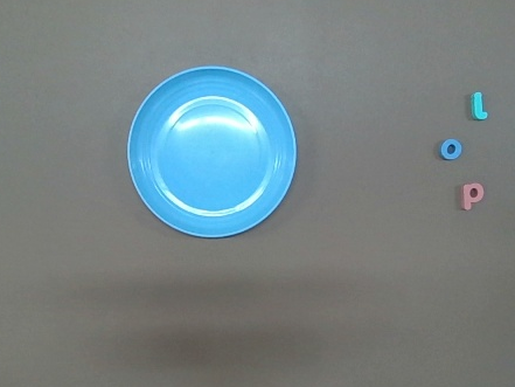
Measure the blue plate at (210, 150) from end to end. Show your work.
Real span ≈ 19.7 cm
Edge pixels: (211, 67), (211, 236)
Apparent span = 236 − 67 = 169 px
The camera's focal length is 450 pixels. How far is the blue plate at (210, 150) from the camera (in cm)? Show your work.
Distance from the camera = focal length × real span ÷ apparent span = 450 × 19.7 ÷ 169 = 52.5 cm
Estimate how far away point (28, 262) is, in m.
0.571
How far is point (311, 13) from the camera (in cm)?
52.7
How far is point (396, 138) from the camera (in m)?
0.550
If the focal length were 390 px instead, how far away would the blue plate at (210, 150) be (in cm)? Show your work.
Distance from the camera = focal length × real span ÷ apparent span = 390 × 19.7 ÷ 169 = 45.5 cm
